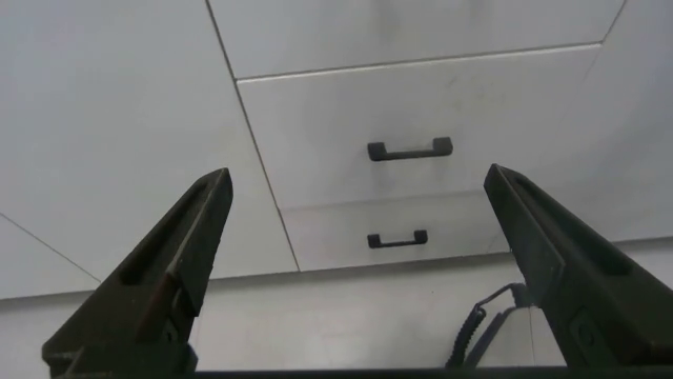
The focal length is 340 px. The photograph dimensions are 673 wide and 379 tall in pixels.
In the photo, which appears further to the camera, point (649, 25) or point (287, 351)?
point (287, 351)

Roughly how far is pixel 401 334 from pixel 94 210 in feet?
1.839

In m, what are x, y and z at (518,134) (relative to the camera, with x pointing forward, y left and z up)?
(0.413, -0.224, 0.071)

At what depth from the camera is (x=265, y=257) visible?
596mm

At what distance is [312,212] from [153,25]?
0.300 metres

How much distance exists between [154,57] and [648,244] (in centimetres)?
91.6

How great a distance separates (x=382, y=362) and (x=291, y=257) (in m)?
0.265

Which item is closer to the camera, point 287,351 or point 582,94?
point 582,94

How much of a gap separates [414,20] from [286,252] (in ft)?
1.342

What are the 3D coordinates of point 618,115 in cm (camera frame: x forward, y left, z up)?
(40.1, -33.8, 9.2)

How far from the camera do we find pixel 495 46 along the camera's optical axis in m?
0.327

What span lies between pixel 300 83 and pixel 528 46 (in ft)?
0.740

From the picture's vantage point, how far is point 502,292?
68.5cm

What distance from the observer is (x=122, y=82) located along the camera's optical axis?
0.326 meters

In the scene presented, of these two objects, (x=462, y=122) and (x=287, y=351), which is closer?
(x=462, y=122)

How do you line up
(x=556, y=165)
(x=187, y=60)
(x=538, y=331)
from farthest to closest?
(x=538, y=331) > (x=556, y=165) > (x=187, y=60)

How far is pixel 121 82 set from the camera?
326 mm

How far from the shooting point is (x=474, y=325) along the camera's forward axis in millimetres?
657

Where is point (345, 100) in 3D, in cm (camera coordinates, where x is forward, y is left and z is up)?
(36.0, -1.1, 9.7)

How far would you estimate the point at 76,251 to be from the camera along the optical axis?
1.779ft

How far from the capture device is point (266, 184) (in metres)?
0.452

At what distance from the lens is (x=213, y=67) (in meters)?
0.322

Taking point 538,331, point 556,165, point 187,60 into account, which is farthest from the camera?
point 538,331
